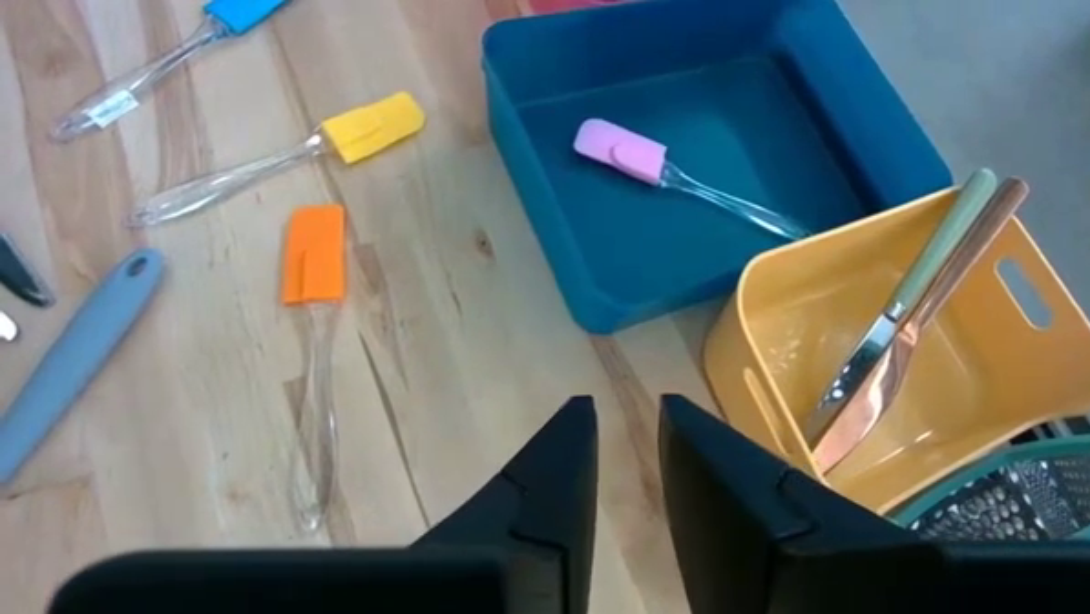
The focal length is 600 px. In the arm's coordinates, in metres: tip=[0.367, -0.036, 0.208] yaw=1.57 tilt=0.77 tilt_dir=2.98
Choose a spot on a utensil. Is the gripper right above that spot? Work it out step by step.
Utensil: pixel (75, 359)
Going straight down, the gripper lands at: (536, 521)
Gap right in the picture: about -0.225 m
Gap up in the picture: about 0.068 m
Picture right, in the arm's axes = (cos(yaw), sin(yaw)) = (cos(1.57), sin(1.57)) = (0.001, 1.000)
Picture up, in the arm's axes = (-sin(yaw), cos(yaw)) = (-1.000, 0.001)
Move = gap right * picture right + gap up * picture up = -0.225 * (0.001, 1.000) + 0.068 * (-1.000, 0.001) = (-0.068, -0.225) m
Goal = tip + move = (0.367, -0.036) + (-0.068, -0.225) = (0.299, -0.261) m
Length of the move = sqrt((-0.068)^2 + (-0.225)^2) = 0.235 m
Lined up (within 0.02 m)? 0.235 >= 0.02, so no
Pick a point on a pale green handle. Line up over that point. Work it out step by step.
Pale green handle: pixel (975, 194)
Going straight down, the gripper lands at: (536, 521)
Gap right in the picture: about 0.240 m
Gap up in the picture: about 0.175 m
Picture right, in the arm's axes = (cos(yaw), sin(yaw)) = (cos(1.57), sin(1.57)) = (0.001, 1.000)
Picture up, in the arm's axes = (-sin(yaw), cos(yaw)) = (-1.000, 0.001)
Move = gap right * picture right + gap up * picture up = 0.240 * (0.001, 1.000) + 0.175 * (-1.000, 0.001) = (-0.175, 0.240) m
Goal = tip + move = (0.367, -0.036) + (-0.175, 0.240) = (0.192, 0.204) m
Length of the move = sqrt((-0.175)^2 + 0.240^2) = 0.297 m
Already lined up (within 0.02 m)? 0.297 >= 0.02, so no
